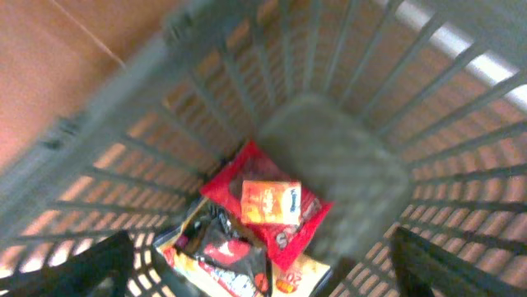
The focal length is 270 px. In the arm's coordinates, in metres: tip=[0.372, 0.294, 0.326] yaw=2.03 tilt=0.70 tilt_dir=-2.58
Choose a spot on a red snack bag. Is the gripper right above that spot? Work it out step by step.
Red snack bag: pixel (286, 238)
Where the gripper would land: (279, 223)
Gap right in the image ≈ 0.007 m
Gap up in the image ≈ -0.019 m
Image right, in the arm's axes = (cos(yaw), sin(yaw)) = (cos(2.03), sin(2.03)) = (-0.443, 0.896)
Image up, in the arm's axes = (-sin(yaw), cos(yaw)) = (-0.896, -0.443)
Move = gap right × image right + gap up × image up = 0.007 × (-0.443, 0.896) + (-0.019) × (-0.896, -0.443) = (0.014, 0.015) m
Goal = tip + move = (0.372, 0.294) + (0.014, 0.015) = (0.386, 0.309) m
Length of the move = √(0.014² + 0.015²) = 0.021 m
Lined up (within 0.02 m)? 0.021 ≥ 0.02, so no
